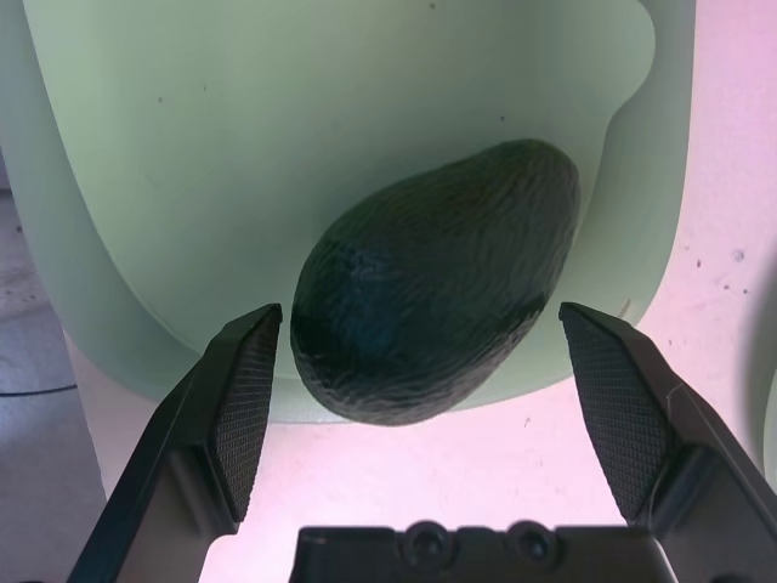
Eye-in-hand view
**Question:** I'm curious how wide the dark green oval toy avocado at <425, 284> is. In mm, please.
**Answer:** I'd estimate 53 mm.

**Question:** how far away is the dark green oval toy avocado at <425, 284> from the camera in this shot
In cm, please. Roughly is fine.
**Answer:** Somewhere near 10 cm.

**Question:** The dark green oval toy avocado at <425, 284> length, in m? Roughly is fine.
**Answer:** Maybe 0.09 m.

